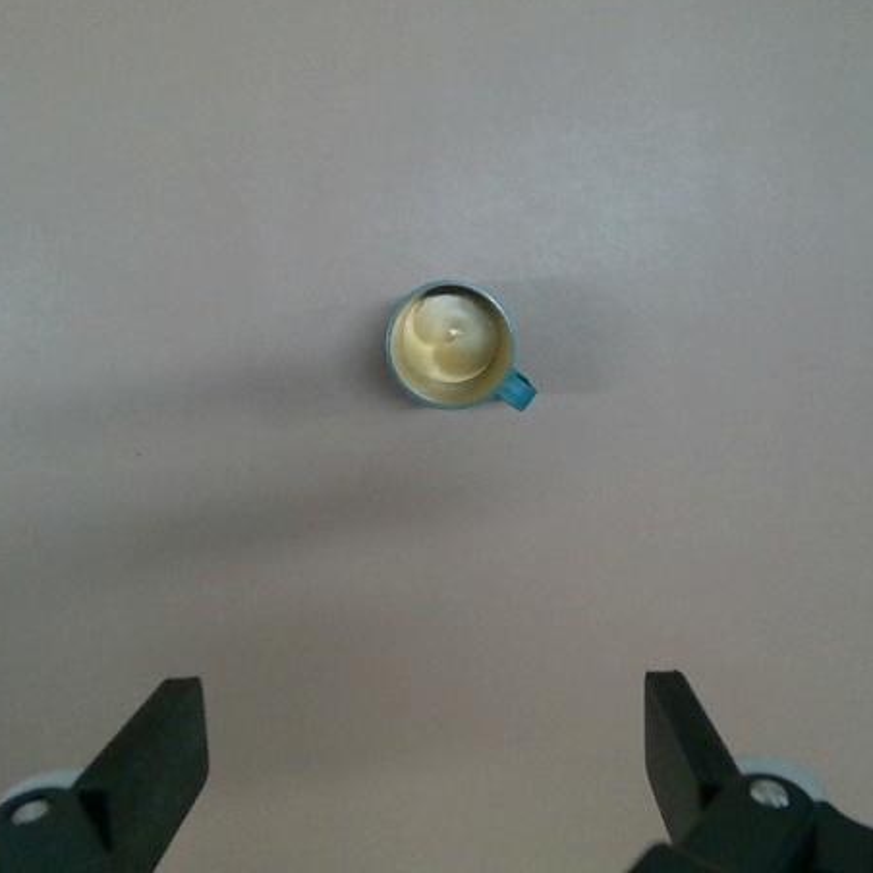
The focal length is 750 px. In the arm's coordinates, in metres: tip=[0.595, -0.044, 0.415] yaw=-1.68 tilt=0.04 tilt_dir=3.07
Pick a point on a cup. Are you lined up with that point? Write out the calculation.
Cup: pixel (450, 346)
Going straight down, the gripper lands at: (456, 411)
Error right in the image ≈ -0.004 m
Error up in the image ≈ 0.044 m
Image right, in the arm's axes = (cos(yaw), sin(yaw)) = (cos(-1.68), sin(-1.68)) = (-0.109, -0.994)
Image up, in the arm's axes = (-sin(yaw), cos(yaw)) = (0.994, -0.109)
Move = error right × image right + error up × image up = -0.004 × (-0.109, -0.994) + 0.044 × (0.994, -0.109) = (0.044, -0.001) m
Target = tip + move = (0.595, -0.044) + (0.044, -0.001) = (0.639, -0.045) m
Length of the move = √(0.044² + (-0.001)²) = 0.044 m
Lined up (within 0.02 m)? 0.044 ≥ 0.02, so no
